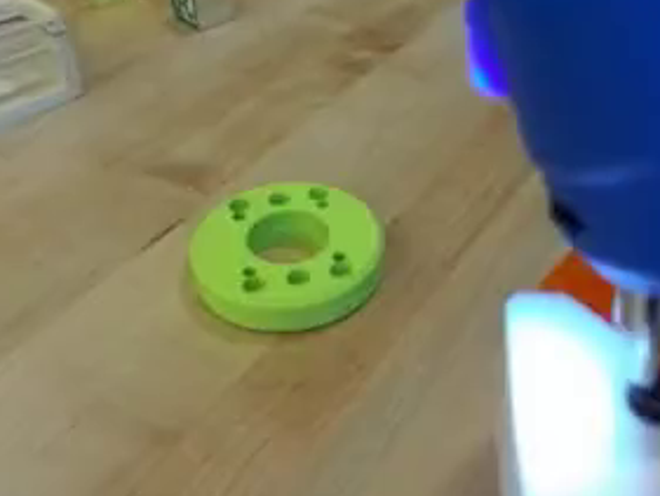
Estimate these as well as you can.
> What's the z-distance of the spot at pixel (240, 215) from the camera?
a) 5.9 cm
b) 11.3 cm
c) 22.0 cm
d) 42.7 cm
d
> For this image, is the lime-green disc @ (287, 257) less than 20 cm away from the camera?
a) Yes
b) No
b
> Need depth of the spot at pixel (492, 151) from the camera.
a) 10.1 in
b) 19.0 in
b
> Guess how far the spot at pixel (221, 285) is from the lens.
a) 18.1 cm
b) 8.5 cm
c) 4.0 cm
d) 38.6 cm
d
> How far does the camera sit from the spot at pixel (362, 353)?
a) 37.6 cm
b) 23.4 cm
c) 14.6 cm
a
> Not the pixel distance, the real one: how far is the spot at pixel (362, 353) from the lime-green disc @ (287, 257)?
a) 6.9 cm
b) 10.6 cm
a
